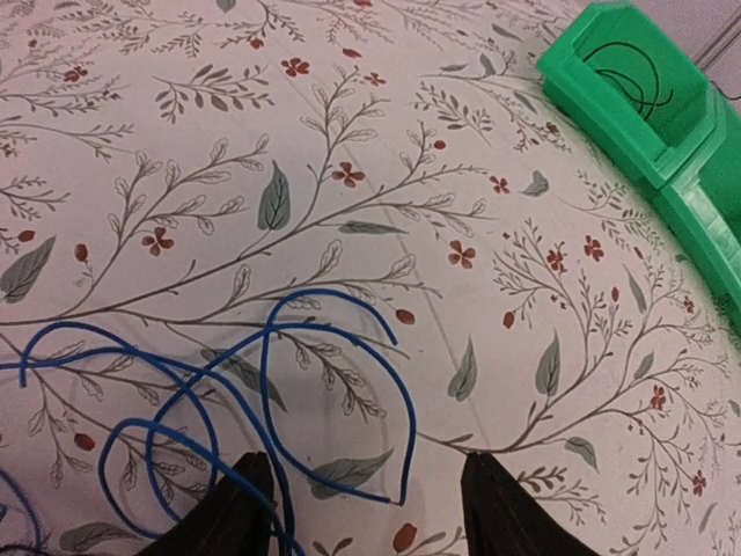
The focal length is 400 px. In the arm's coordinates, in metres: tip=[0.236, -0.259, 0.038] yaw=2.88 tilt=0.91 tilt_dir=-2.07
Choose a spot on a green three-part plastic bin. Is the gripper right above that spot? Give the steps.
Green three-part plastic bin: pixel (618, 75)
Spot straight below the gripper: (338, 465)
Error right in the image ≈ 0.266 m
Error up in the image ≈ 0.314 m
Image right, in the arm's axes = (cos(yaw), sin(yaw)) = (cos(2.88), sin(2.88)) = (-0.966, 0.259)
Image up, in the arm's axes = (-sin(yaw), cos(yaw)) = (-0.259, -0.966)
Move = error right × image right + error up × image up = 0.266 × (-0.966, 0.259) + 0.314 × (-0.259, -0.966) = (-0.338, -0.234) m
New position = tip + move = (0.236, -0.259) + (-0.338, -0.234) = (-0.102, -0.493) m
Length of the move = √((-0.338)² + (-0.234)²) = 0.411 m
Lined up (within 0.02 m)? 0.411 ≥ 0.02, so no
